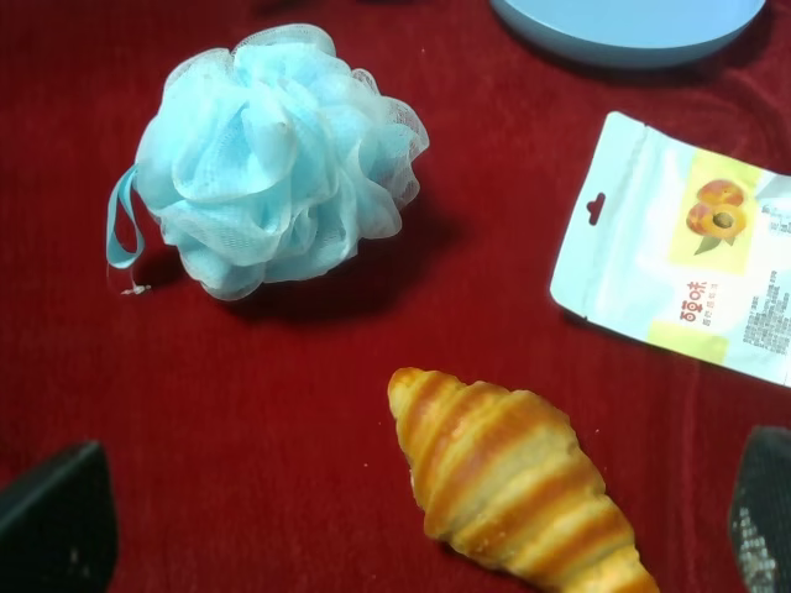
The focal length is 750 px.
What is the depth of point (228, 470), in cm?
37.0
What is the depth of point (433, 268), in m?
0.434
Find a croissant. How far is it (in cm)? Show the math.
Position in the image: (514, 483)
Edge pixels: (432, 538), (581, 450)
Size in pixels = √((581 − 432)² + (538 − 450)²) = 173 px
True size ≈ 7.8 cm
Depth = focal length × true size / size in pixels = 750 × 7.8 / 173 = 33.8 cm
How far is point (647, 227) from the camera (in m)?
0.428
